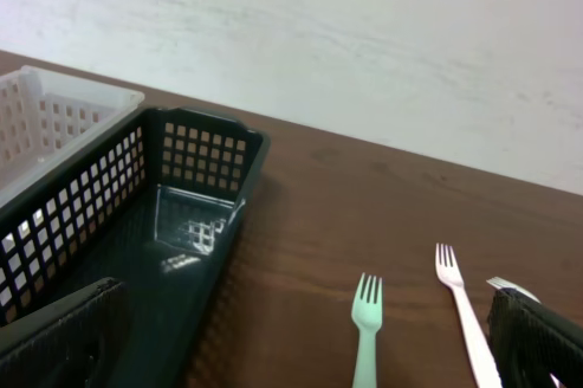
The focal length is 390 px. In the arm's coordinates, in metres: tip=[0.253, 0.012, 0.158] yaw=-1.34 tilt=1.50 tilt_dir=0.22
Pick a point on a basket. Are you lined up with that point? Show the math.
Basket: pixel (17, 122)
Going straight down, the gripper lands: below the image
Gap right in the image: about -0.261 m
Gap up in the image: about 0.264 m
Image right, in the arm's axes = (cos(yaw), sin(yaw)) = (cos(-1.34), sin(-1.34)) = (0.229, -0.973)
Image up, in the arm's axes = (-sin(yaw), cos(yaw)) = (0.973, 0.229)
Move = gap right * image right + gap up * image up = -0.261 * (0.229, -0.973) + 0.264 * (0.973, 0.229) = (0.197, 0.314) m
Goal = tip + move = (0.253, 0.012) + (0.197, 0.314) = (0.450, 0.326) m
Distance to move = sqrt(0.197^2 + 0.314^2) = 0.371 m
Lined up (within 0.02 m)? 0.371 >= 0.02, so no
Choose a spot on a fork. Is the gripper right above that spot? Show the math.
Fork: pixel (369, 297)
Going straight down, the gripper lands: below the image
Gap right in the image: about 0.081 m
Gap up in the image: about 0.174 m
Image right, in the arm's axes = (cos(yaw), sin(yaw)) = (cos(-1.34), sin(-1.34)) = (0.229, -0.973)
Image up, in the arm's axes = (-sin(yaw), cos(yaw)) = (0.973, 0.229)
Move = gap right * image right + gap up * image up = 0.081 * (0.229, -0.973) + 0.174 * (0.973, 0.229) = (0.188, -0.039) m
Goal = tip + move = (0.253, 0.012) + (0.188, -0.039) = (0.441, -0.027) m
Distance to move = sqrt(0.188^2 + (-0.039)^2) = 0.192 m
Lined up (within 0.02 m)? 0.192 >= 0.02, so no
